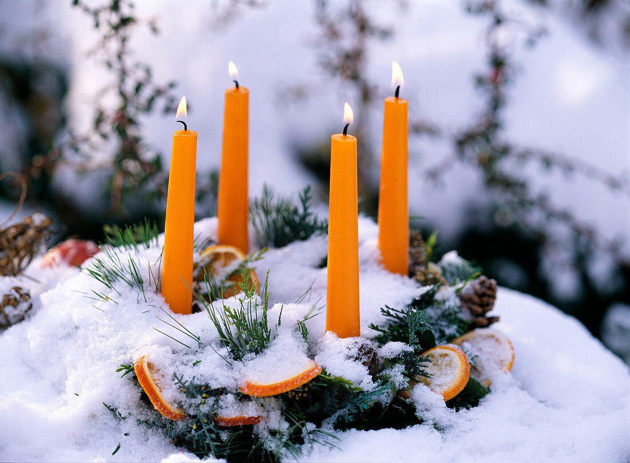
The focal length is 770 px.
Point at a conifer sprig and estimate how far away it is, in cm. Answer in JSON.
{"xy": [243, 320], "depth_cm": 55.9}
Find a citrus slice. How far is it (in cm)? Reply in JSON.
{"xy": [280, 382], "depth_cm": 51.6}
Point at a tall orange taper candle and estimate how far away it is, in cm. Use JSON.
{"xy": [342, 236], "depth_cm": 55.8}
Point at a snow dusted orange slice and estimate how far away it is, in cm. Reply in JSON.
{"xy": [278, 368], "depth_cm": 53.4}
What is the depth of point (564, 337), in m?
0.769
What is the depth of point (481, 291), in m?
0.659
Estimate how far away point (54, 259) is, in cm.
76.3
